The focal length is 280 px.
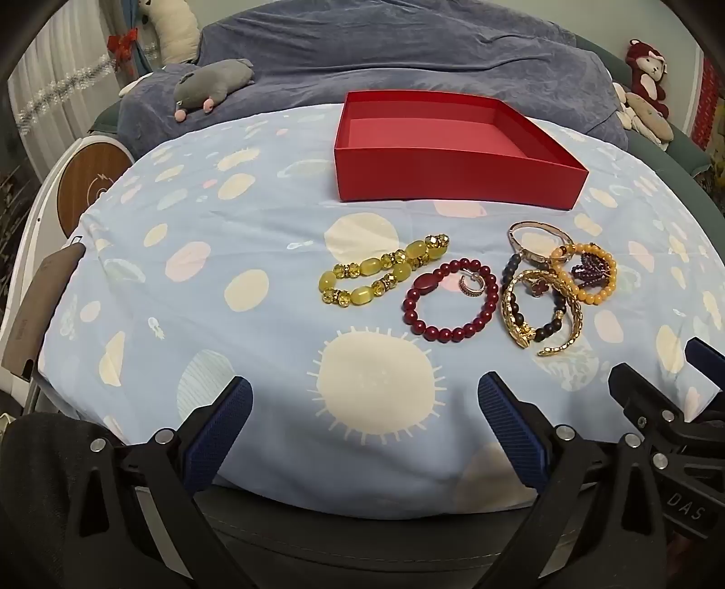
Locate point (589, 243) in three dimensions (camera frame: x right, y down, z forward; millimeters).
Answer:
(209, -48, 192)

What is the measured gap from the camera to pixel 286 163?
0.28 meters

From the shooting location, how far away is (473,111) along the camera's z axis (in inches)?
13.55

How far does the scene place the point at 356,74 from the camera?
820 millimetres

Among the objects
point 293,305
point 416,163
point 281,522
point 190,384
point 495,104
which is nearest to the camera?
point 281,522

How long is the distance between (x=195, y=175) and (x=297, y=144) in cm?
14.8

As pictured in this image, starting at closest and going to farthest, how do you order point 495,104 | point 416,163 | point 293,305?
point 293,305
point 416,163
point 495,104

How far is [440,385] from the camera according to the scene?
0.439 ft

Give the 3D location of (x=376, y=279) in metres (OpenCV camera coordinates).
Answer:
(0.009, -0.010, 0.178)

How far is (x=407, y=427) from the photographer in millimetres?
122

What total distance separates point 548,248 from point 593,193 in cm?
17.8

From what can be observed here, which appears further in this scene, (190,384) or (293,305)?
(293,305)

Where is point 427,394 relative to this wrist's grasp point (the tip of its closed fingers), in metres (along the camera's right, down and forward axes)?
(0.033, 0.016, 0.001)

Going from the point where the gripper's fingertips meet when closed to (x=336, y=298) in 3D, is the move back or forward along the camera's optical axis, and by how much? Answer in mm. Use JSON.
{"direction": "forward", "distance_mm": 37}

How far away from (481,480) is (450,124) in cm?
42.9

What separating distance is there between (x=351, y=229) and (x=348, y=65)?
122.5 centimetres

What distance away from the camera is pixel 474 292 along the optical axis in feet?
0.54

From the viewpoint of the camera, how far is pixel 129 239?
0.767 ft

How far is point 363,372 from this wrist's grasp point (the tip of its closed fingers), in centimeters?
1.1

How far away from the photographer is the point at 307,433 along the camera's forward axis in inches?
4.78

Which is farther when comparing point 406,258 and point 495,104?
point 495,104

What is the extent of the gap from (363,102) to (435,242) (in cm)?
31.0

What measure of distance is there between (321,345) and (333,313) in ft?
0.07

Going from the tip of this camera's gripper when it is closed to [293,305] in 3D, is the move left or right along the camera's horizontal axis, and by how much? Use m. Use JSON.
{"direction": "left", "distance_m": 0.042}

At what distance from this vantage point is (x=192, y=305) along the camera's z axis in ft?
0.56

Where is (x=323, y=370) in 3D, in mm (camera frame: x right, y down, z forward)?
(-21, 40, 142)
